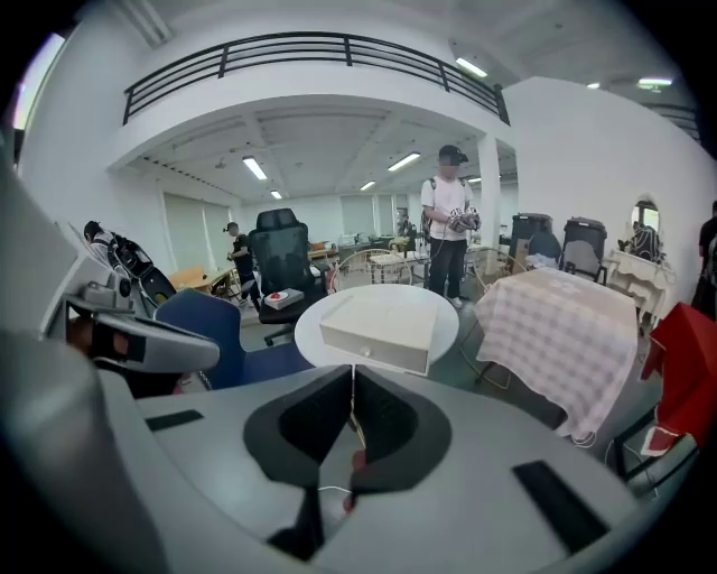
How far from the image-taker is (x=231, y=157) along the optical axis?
7.710 ft

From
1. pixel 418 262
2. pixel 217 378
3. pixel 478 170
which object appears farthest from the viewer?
pixel 478 170

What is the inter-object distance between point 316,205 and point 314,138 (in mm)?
3090

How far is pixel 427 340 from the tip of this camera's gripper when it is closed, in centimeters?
21.4

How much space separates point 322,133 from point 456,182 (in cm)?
251.7

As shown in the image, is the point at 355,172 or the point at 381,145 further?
the point at 355,172

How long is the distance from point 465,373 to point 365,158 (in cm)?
431.3

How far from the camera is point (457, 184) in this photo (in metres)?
1.282

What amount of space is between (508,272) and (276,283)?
10.983 feet

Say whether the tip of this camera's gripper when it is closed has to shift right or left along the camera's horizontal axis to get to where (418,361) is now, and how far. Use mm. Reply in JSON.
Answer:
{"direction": "right", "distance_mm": 117}

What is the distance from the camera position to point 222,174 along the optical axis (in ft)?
9.601

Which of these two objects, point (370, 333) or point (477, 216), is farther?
point (477, 216)

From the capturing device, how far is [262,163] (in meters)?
2.991

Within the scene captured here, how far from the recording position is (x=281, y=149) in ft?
8.642

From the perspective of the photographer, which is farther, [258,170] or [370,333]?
[258,170]

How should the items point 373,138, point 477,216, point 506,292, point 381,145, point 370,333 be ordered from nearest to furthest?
point 370,333 → point 506,292 → point 477,216 → point 373,138 → point 381,145

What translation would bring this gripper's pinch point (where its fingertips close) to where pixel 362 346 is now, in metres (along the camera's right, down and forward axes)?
(0.020, 0.072, 0.226)

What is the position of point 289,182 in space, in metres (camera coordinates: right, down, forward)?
(-2.109, -3.294, 4.701)

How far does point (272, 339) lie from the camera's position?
5.057ft

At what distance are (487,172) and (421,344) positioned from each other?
10.997ft

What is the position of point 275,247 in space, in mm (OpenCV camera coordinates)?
(-705, -335, 1375)

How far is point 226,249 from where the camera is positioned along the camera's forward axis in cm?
488.2

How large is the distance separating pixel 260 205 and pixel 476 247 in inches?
254.57

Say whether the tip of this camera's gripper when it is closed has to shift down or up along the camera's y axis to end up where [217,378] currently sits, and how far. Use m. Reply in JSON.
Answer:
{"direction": "down", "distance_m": 0.264}

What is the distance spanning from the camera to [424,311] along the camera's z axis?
35.0 centimetres

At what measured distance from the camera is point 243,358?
66.7 centimetres

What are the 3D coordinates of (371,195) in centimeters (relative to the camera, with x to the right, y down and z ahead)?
(53.3, -312.1, 544.8)
